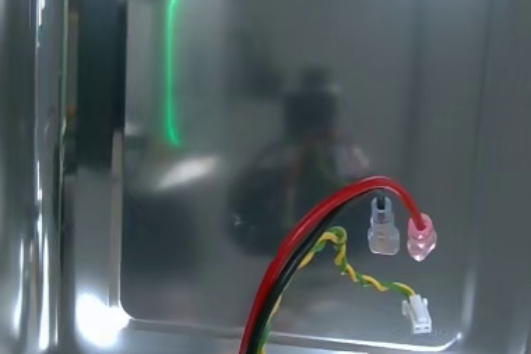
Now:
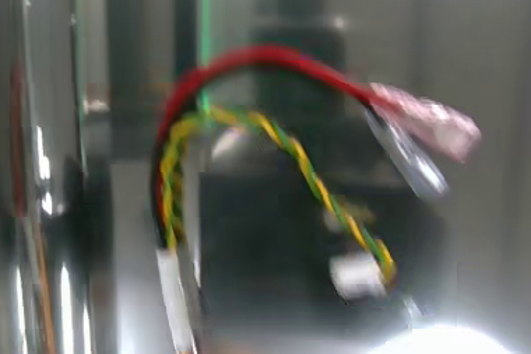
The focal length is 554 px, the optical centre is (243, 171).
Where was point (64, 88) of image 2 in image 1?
[54, 89]
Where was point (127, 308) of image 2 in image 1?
[82, 216]
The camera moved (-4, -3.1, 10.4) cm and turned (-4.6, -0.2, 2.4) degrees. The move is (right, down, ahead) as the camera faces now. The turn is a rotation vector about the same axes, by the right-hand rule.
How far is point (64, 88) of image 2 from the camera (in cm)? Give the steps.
Match in image 1: (54, 89)
Lens distortion: small
With the camera's turn undone = (54, 89) rotated by (4.6, 0.2, -2.4) degrees = (49, 51)
Parallax in y = 51 − 88 = -37 px
Pixels from centre = 51 − 171 = -120 px
Depth = (focal length × move down − pixels from centre × move ahead) / parallax = (554 × (-3.1) − (-120) × 10.4) / (-37) = (-1717.4 − (-1248)) / (-37) = -469.4 / (-37) = 12.7 cm
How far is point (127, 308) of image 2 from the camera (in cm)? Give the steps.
Match in image 1: (82, 216)
Lens distortion: small
With the camera's turn undone = (82, 216) rotated by (4.6, 0.2, -2.4) degrees = (86, 178)
Parallax in y = 178 − 308 = -130 px
Pixels from centre = 178 − 171 = 7 px
Depth = (focal length × move down − pixels from centre × move ahead) / parallax = (554 × (-3.1) − 7 × 10.4) / (-130) = (-1717.4 − 72.8) / (-130) = -1790.2 / (-130) = 13.8 cm
